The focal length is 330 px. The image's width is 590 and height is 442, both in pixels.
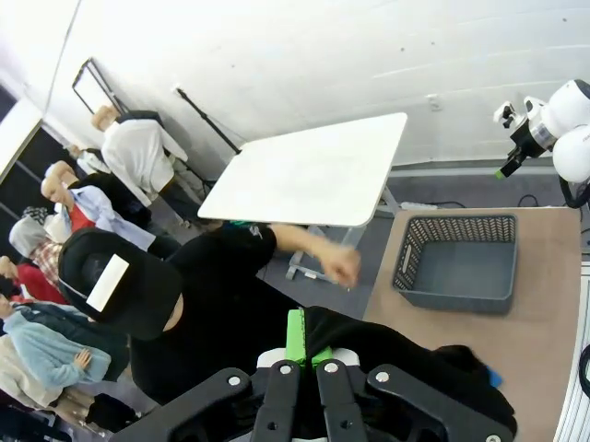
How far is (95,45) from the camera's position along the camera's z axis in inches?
97.84

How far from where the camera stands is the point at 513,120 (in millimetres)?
623

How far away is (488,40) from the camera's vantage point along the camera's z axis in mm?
1234

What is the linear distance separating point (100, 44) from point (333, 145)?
2579mm

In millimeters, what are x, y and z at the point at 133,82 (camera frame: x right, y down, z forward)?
(-1579, -1370, 2816)

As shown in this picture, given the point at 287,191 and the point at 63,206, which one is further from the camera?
the point at 63,206

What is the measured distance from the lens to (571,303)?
0.575m

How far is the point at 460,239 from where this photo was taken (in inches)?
33.69

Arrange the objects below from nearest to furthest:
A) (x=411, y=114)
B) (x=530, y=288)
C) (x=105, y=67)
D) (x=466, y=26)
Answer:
(x=530, y=288) → (x=466, y=26) → (x=411, y=114) → (x=105, y=67)

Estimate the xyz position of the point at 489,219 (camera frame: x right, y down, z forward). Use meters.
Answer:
(0.479, -0.006, 0.730)

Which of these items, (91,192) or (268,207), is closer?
(268,207)

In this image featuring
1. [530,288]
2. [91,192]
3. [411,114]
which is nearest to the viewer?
[530,288]

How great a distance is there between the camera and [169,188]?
124.63 inches

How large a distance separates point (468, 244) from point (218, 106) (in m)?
2.392

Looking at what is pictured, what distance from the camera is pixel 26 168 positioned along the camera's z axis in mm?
4856

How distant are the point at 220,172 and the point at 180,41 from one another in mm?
1826

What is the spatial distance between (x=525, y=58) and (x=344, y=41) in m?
0.974

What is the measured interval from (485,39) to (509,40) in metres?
0.123

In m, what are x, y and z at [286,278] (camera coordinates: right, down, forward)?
(-0.062, 0.419, 2.468)

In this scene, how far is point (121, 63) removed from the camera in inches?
102.51

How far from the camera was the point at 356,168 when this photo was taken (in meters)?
1.324

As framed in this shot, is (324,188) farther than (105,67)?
No

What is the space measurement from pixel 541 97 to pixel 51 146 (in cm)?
733.2
